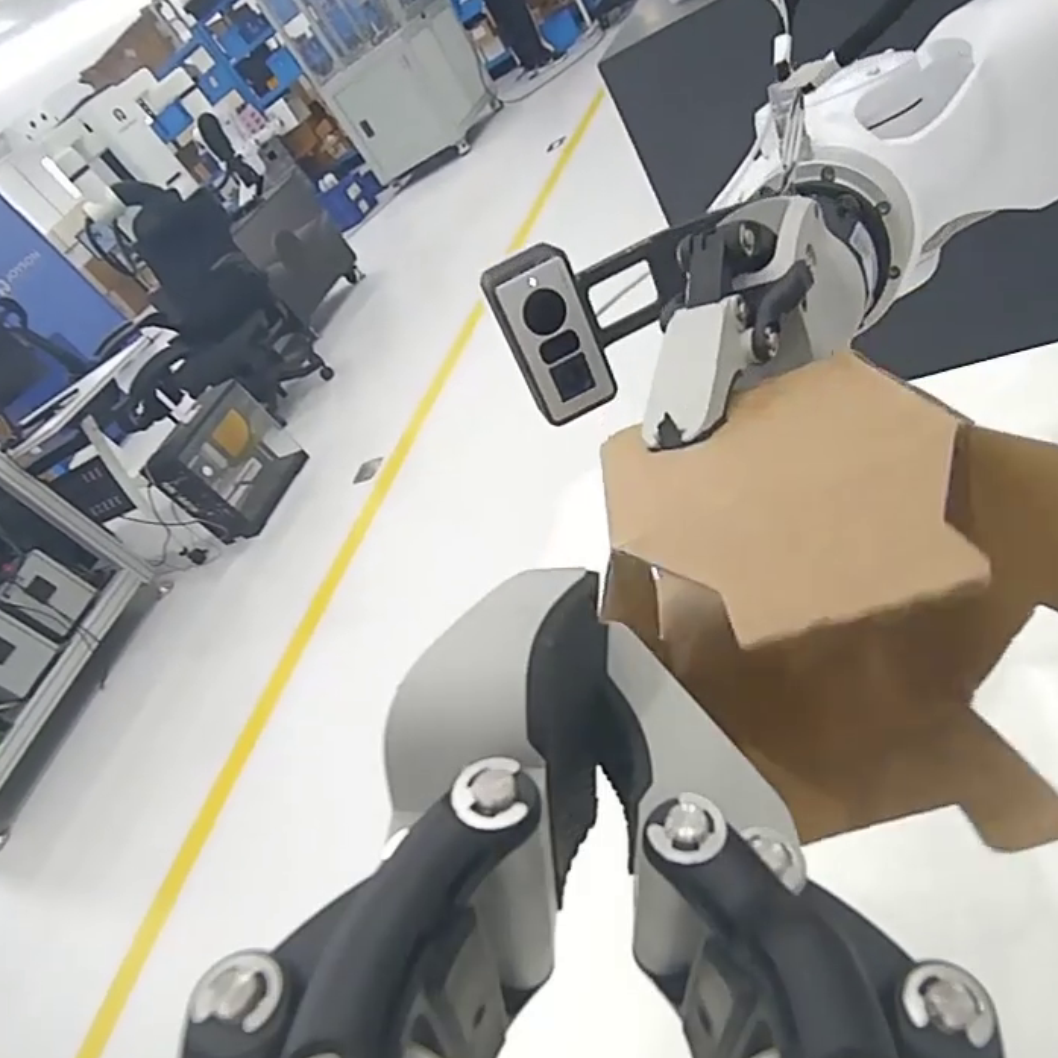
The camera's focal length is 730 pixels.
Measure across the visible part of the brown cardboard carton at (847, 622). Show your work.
Actual size ≈ 12.0 cm
Edges: (824, 837), (876, 369)
Size in the image = √((876 − 824)² + (837 − 369)²) = 471 px
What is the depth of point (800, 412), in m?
0.192
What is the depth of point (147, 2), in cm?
575.6
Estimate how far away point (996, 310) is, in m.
1.076
